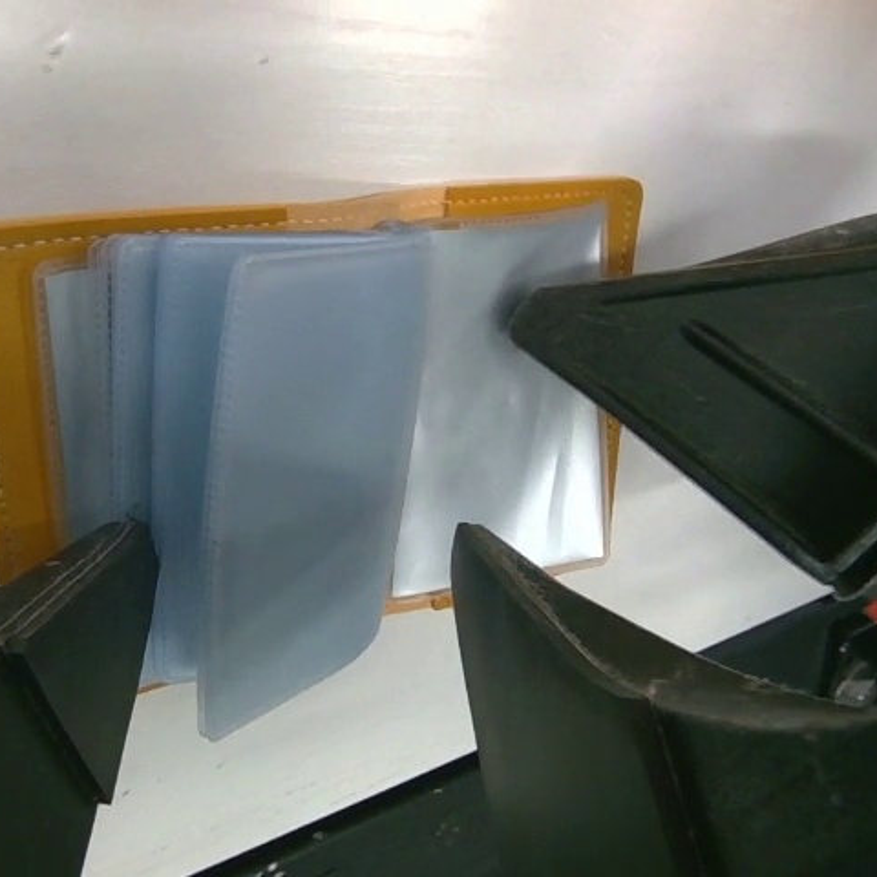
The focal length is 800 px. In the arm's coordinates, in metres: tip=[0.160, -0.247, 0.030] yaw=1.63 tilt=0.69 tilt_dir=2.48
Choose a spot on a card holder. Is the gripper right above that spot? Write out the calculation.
Card holder: pixel (326, 306)
Spot straight below the gripper: (285, 523)
Gap right in the picture ≈ 0.009 m
Gap up in the picture ≈ 0.042 m
Picture right, in the arm's axes = (cos(yaw), sin(yaw)) = (cos(1.63), sin(1.63)) = (-0.059, 0.998)
Picture up, in the arm's axes = (-sin(yaw), cos(yaw)) = (-0.998, -0.059)
Move = gap right × picture right + gap up × picture up = 0.009 × (-0.059, 0.998) + 0.042 × (-0.998, -0.059) = (-0.042, 0.007) m
New position = tip + move = (0.160, -0.247) + (-0.042, 0.007) = (0.118, -0.240) m
Length of the move = √((-0.042)² + 0.007²) = 0.043 m
Lined up (within 0.02 m)? 0.043 ≥ 0.02, so no
